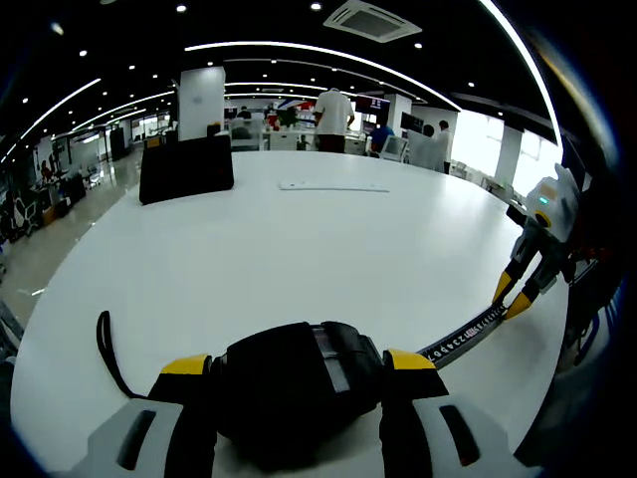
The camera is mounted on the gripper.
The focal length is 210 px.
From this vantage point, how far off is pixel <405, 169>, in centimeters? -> The camera is 87.4 cm from pixel <405, 169>.
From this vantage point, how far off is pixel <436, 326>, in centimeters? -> The camera is 17.7 cm from pixel <436, 326>.
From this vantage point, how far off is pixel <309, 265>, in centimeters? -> The camera is 24.1 cm from pixel <309, 265>.
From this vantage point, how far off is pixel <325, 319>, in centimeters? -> The camera is 18.2 cm from pixel <325, 319>.
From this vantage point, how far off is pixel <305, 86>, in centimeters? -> The camera is 500.8 cm from pixel <305, 86>.
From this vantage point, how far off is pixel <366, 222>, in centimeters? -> The camera is 34.7 cm from pixel <366, 222>.
